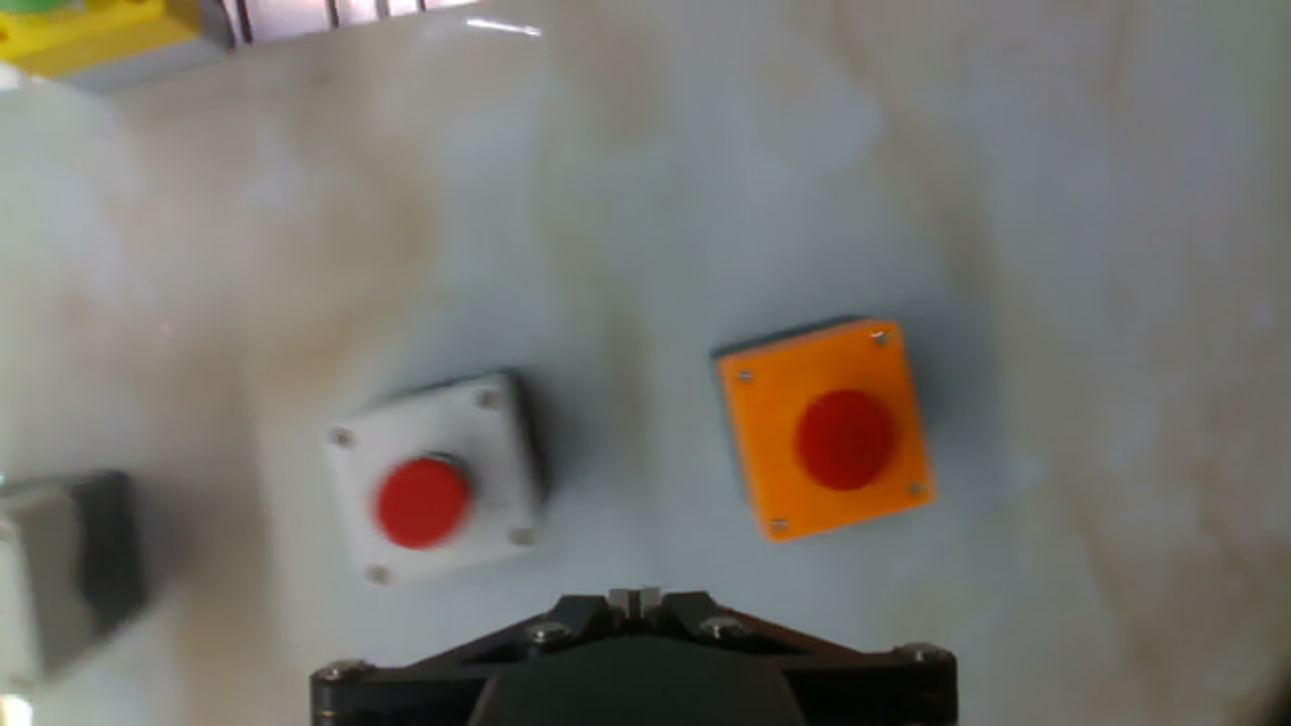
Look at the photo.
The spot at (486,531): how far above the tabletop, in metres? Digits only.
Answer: 0.046
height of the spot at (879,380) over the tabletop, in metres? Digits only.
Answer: 0.064
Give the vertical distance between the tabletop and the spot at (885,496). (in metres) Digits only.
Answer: 0.061
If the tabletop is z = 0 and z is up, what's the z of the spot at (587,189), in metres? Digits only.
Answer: 0.000
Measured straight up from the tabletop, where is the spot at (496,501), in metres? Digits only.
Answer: 0.046
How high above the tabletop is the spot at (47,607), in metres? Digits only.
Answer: 0.056
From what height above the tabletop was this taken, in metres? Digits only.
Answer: 0.404
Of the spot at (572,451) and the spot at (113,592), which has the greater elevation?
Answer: spot at (113,592)
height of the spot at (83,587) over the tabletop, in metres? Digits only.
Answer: 0.037
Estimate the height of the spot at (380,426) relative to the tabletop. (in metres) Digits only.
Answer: 0.047
